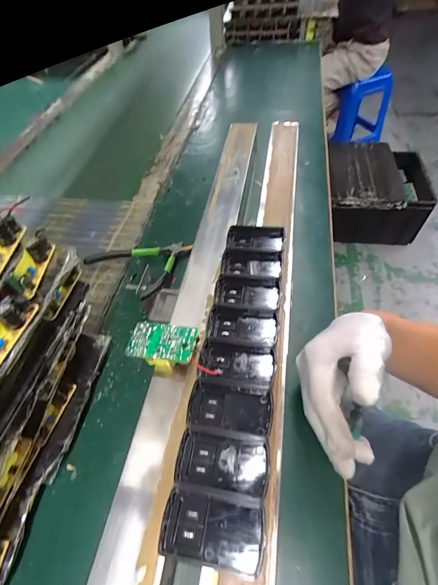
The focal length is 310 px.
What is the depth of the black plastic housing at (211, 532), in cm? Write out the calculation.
Edges: (162, 519), (263, 544)
True size ≈ 7.2 cm
Size in the image = √((263 − 162)² + (544 − 519)²) = 104 px
Distance from the camera = focal length × true size ÷ size in the image = 310 × 7.2 ÷ 104 = 21.5 cm
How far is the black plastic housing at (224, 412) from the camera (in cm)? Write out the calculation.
Edges: (188, 404), (270, 420)
True size ≈ 7.2 cm
Size in the image = √((270 − 188)² + (420 − 404)²) = 84 px
Distance from the camera = focal length × true size ÷ size in the image = 310 × 7.2 ÷ 84 = 26.6 cm
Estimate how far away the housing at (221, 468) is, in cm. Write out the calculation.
Edges: (177, 455), (268, 473)
True size ≈ 7.2 cm
Size in the image = √((268 − 177)² + (473 − 455)²) = 93 px
Distance from the camera = focal length × true size ÷ size in the image = 310 × 7.2 ÷ 93 = 24.0 cm
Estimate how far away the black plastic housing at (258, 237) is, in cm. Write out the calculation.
Edges: (227, 237), (284, 240)
True size ≈ 7.1 cm
Size in the image = √((284 − 227)² + (240 − 237)²) = 57 px
Distance from the camera = focal length × true size ÷ size in the image = 310 × 7.1 ÷ 57 = 38.6 cm
